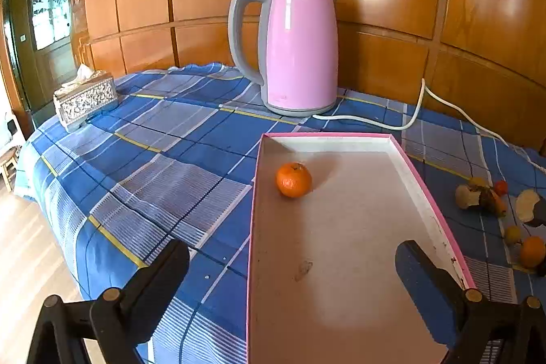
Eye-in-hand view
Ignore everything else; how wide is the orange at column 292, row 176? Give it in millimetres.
around 37 millimetres
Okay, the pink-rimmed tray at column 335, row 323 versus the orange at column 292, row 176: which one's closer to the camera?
the pink-rimmed tray
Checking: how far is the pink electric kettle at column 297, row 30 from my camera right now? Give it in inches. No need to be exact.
around 14 inches
